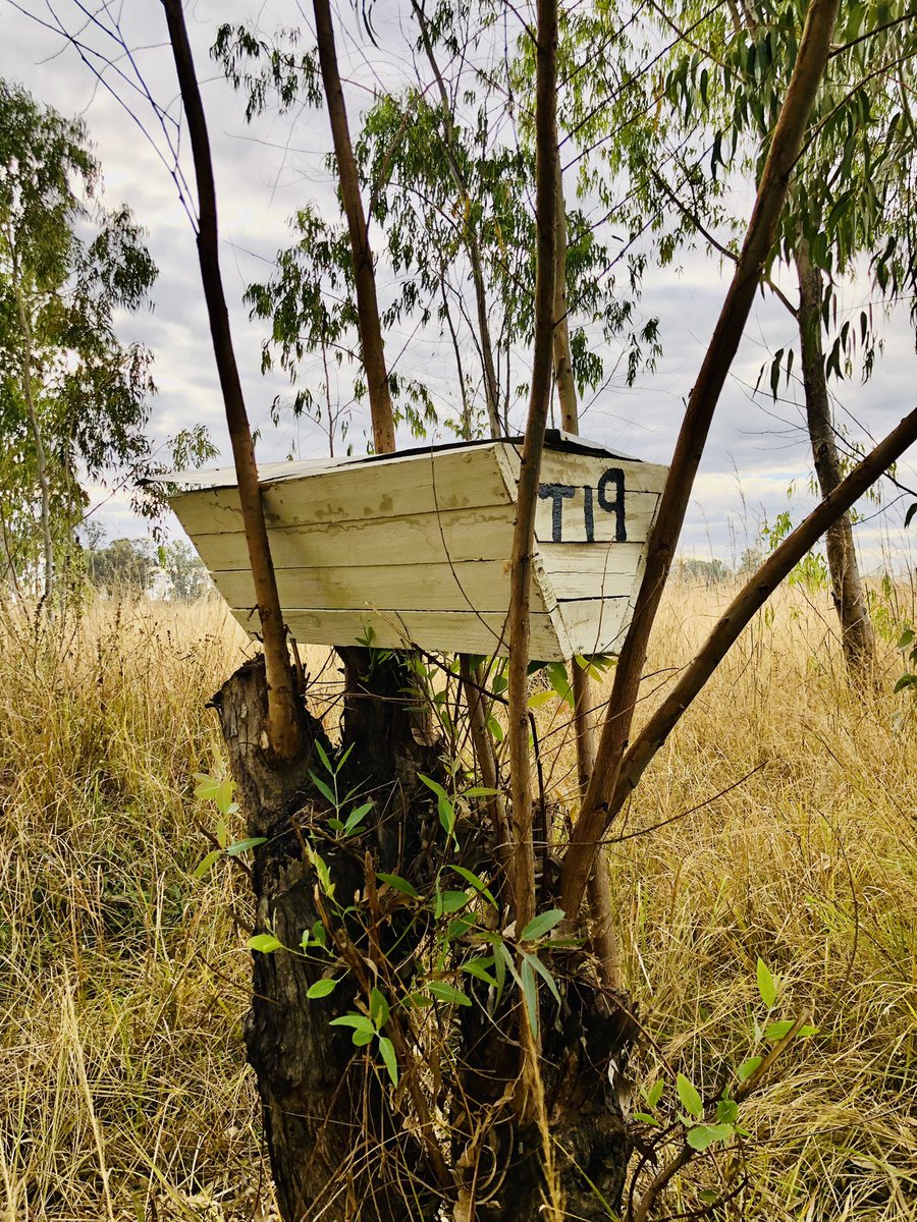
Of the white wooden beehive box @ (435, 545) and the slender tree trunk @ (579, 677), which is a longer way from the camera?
the slender tree trunk
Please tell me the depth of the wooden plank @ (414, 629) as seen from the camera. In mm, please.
around 1538 millimetres
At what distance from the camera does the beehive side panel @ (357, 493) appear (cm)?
around 148.1 centimetres
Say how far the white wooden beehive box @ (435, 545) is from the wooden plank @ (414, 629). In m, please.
around 0.188 metres
